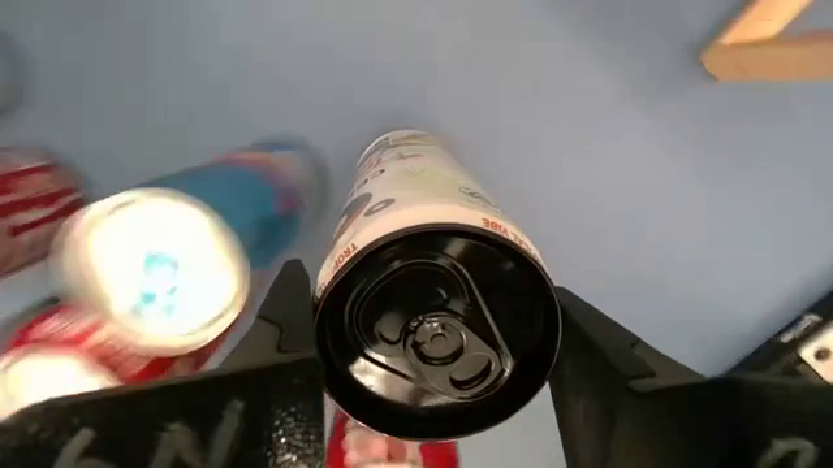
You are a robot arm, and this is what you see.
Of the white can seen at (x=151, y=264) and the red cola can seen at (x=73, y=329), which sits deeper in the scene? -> red cola can
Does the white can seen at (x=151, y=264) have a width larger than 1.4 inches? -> Yes
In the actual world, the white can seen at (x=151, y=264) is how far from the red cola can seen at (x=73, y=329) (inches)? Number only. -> 2.5
